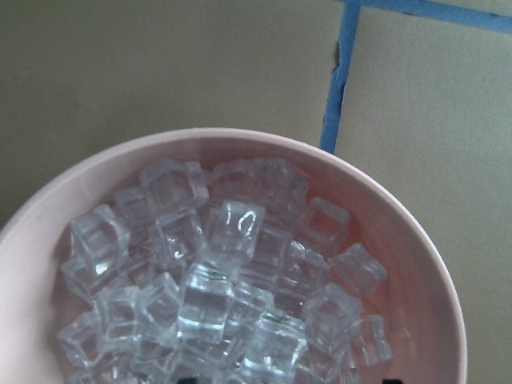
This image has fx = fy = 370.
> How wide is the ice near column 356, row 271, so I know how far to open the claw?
25 mm
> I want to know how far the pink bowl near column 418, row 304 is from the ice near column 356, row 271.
34 mm
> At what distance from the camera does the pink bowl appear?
170 mm
